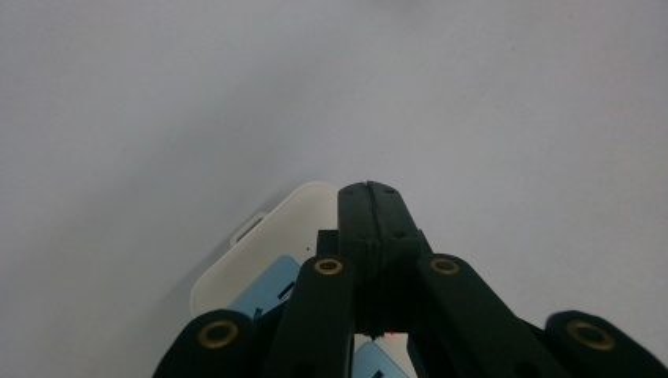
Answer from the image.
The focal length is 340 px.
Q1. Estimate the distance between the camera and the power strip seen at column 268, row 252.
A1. 0.125 m

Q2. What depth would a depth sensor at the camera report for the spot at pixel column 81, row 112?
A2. 0.166 m

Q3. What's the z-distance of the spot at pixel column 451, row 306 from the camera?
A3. 0.061 m

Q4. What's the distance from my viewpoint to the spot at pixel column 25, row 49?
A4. 0.173 m

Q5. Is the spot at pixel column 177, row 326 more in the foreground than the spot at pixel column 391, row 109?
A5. yes

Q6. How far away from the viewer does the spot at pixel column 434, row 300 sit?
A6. 0.064 m

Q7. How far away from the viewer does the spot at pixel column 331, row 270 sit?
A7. 0.072 m

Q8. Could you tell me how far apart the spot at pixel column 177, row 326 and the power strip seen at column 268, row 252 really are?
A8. 0.057 m

